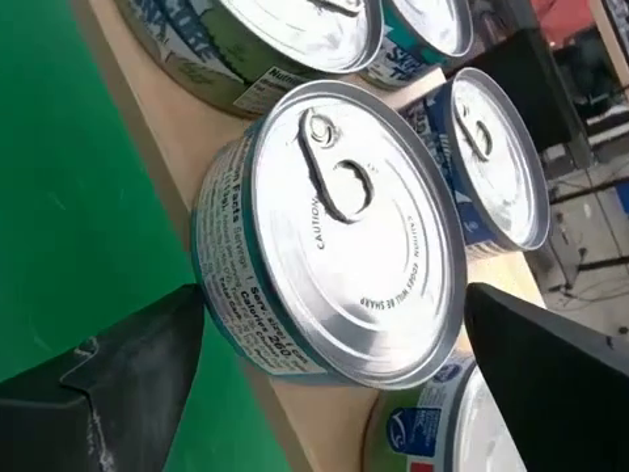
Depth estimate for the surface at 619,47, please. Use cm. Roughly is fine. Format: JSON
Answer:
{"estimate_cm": 214}
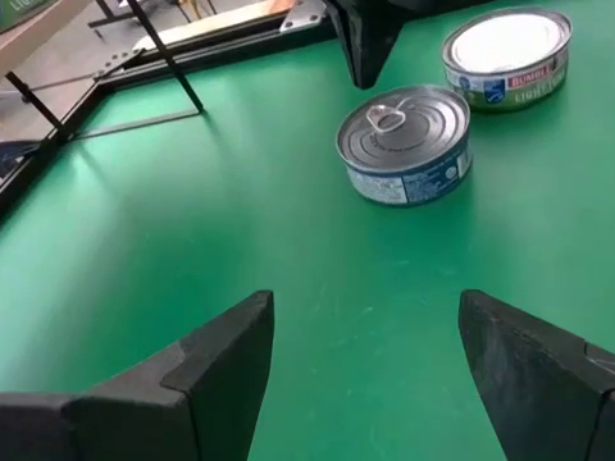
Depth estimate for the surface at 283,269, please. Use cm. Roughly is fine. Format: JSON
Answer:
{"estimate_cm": 26}
